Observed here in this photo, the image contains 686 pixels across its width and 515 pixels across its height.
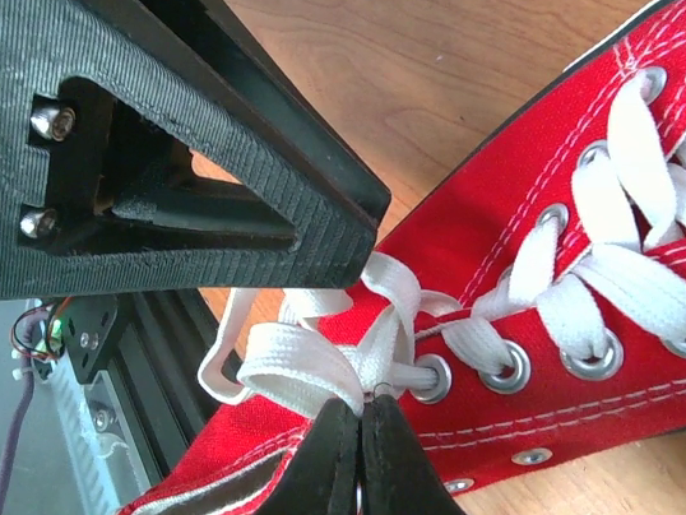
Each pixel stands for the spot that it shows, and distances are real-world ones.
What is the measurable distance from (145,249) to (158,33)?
0.04 meters

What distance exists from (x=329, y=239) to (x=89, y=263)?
0.157ft

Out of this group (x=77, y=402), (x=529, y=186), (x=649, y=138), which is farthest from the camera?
(x=77, y=402)

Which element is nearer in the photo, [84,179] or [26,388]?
[84,179]

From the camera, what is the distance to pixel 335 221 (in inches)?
3.91

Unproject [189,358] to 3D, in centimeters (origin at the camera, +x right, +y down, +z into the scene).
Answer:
(-8.0, 5.3, 26.3)

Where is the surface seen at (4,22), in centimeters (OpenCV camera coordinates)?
(-5.2, -3.6, 7.6)

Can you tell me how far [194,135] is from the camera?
3.48 inches

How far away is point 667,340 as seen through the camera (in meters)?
0.08

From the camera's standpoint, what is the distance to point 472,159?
0.13m

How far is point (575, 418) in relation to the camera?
9.0 cm

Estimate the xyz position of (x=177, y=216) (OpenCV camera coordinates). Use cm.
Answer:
(-4.4, -1.1, 13.3)

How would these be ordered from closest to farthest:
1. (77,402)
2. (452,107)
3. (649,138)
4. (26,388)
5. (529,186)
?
(649,138) < (529,186) < (452,107) < (77,402) < (26,388)

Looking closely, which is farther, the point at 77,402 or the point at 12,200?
the point at 77,402

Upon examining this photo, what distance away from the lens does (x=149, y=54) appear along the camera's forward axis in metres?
0.08

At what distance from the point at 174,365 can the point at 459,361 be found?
210 mm

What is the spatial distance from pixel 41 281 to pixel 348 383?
0.07 m

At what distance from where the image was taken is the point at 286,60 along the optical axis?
0.24 m

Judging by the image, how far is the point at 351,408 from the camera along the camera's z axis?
0.274ft

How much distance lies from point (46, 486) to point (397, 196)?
0.33 meters

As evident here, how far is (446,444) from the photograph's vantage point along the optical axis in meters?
0.10

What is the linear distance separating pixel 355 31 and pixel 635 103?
0.471ft
